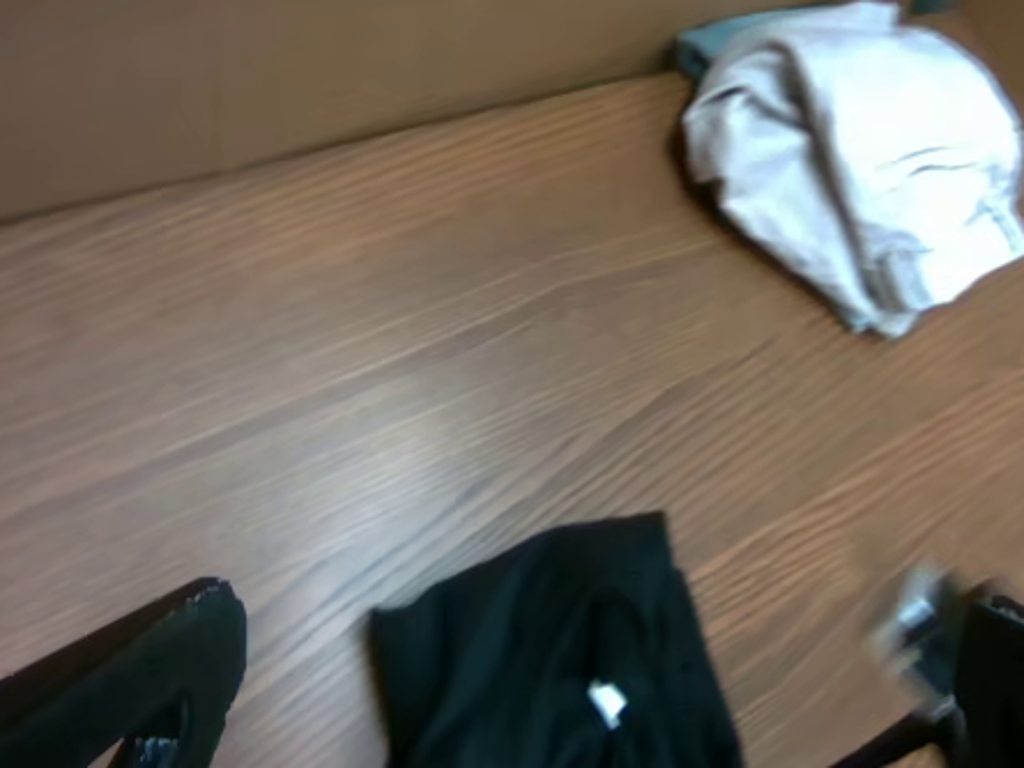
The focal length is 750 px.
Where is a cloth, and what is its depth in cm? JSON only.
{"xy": [544, 663], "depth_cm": 43.1}
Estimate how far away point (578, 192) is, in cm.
59.0
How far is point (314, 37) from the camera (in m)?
0.414
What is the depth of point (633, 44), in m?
0.613
